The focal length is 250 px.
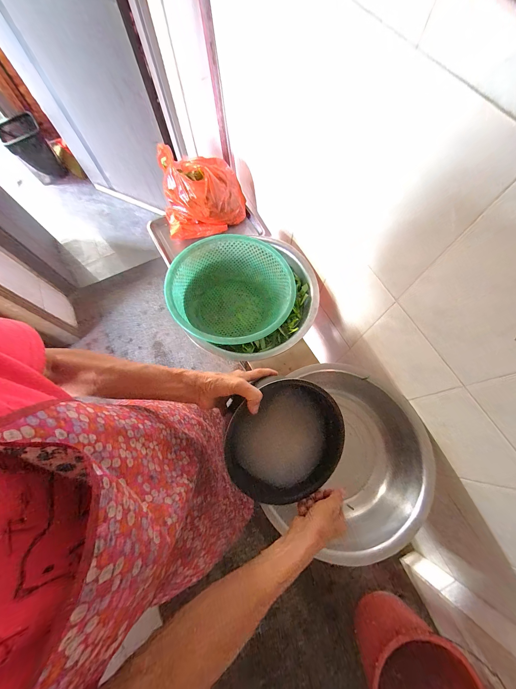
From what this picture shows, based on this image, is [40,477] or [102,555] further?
[40,477]

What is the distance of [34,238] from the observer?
1407 mm

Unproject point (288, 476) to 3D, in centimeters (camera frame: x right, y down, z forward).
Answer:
(5.5, 23.6, 45.0)

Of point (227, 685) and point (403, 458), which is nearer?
point (403, 458)

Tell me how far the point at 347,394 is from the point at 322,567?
97.4 centimetres

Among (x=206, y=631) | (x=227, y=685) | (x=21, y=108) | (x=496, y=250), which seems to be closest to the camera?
(x=206, y=631)

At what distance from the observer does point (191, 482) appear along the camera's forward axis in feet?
1.121

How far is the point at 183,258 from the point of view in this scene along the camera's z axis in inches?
28.52

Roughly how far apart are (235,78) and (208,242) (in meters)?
0.564

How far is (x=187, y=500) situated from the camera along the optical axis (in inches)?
12.06

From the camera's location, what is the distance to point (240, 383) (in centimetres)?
36.3

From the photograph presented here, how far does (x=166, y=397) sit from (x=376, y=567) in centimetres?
132.6

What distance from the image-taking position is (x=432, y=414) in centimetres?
57.5

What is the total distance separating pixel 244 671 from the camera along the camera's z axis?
39.08 inches

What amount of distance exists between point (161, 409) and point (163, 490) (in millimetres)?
159

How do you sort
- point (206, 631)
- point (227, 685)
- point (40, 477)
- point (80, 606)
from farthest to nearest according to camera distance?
1. point (227, 685)
2. point (206, 631)
3. point (40, 477)
4. point (80, 606)

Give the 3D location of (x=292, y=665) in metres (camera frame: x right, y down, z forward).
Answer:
(0.135, 1.252, 0.981)

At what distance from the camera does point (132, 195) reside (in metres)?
1.760

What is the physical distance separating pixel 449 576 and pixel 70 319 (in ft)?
6.781

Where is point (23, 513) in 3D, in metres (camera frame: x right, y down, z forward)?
(-0.163, 0.117, 0.174)

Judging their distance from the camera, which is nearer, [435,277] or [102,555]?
[102,555]

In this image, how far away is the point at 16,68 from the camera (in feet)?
4.923

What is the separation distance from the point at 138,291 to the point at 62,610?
5.089 ft
